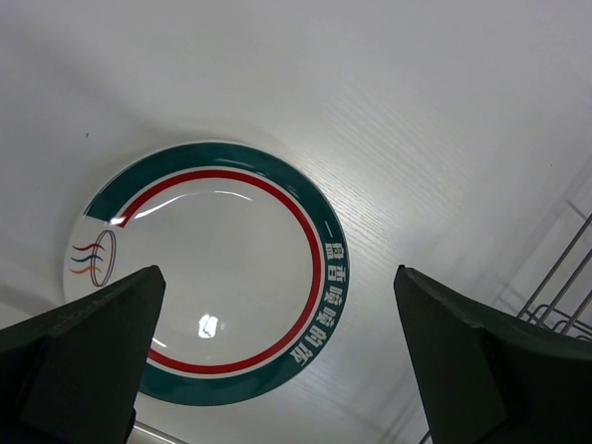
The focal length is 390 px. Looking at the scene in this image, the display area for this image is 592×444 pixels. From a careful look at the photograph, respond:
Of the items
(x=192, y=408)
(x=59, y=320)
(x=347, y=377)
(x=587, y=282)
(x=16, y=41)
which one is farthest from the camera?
(x=587, y=282)

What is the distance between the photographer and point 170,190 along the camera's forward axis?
27.7 centimetres

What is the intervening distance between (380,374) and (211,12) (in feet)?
1.051

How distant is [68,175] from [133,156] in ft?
0.146

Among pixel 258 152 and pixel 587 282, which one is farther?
pixel 587 282

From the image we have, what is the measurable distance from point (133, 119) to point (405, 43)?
0.685ft

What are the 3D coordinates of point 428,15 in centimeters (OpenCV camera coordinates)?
(10.1, -15.8, 29.8)

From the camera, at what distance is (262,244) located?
0.983ft

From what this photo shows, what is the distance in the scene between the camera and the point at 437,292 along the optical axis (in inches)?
4.35

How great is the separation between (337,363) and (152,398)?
0.153m

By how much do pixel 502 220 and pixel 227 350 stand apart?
26.3 centimetres

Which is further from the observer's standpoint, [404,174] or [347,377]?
[347,377]

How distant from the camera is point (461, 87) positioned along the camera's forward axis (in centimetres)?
31.6

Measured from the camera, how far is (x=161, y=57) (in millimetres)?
264

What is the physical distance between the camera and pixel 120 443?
0.111 m

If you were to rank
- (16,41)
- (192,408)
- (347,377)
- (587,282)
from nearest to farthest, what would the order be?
(16,41), (192,408), (347,377), (587,282)

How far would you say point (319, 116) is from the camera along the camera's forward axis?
29.5 centimetres

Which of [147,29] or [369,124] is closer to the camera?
[147,29]

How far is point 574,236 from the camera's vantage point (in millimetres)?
368

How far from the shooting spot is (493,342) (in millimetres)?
76

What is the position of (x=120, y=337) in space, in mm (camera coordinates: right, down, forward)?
(-50, 33, 110)

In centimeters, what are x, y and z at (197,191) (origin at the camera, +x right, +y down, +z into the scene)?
(-7.1, -2.2, 28.3)

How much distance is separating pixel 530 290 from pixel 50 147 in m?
0.417
